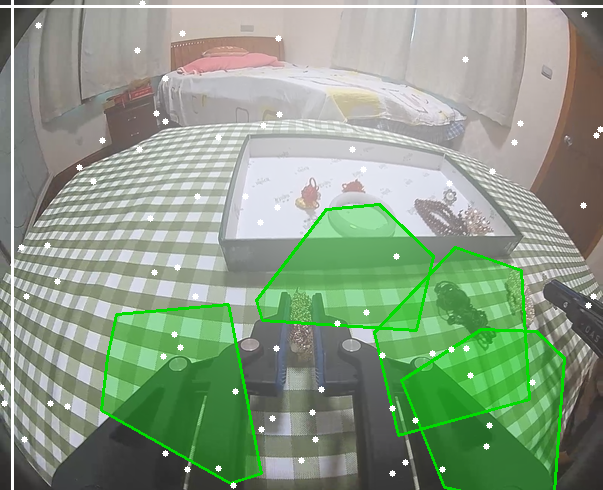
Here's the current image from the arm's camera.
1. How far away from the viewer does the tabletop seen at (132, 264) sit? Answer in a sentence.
The camera is 16.6 cm from the tabletop seen at (132, 264).
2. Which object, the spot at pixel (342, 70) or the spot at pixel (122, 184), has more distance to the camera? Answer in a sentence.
I think the spot at pixel (342, 70).
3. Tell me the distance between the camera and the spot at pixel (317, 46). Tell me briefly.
180.6 cm.
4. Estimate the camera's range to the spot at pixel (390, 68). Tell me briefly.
About 137.9 cm.
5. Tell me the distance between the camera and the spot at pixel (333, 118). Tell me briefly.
Around 52.3 cm.
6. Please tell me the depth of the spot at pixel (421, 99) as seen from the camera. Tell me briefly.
Maybe 104.2 cm.
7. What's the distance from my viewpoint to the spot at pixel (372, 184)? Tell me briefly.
Somewhere near 28.0 cm.
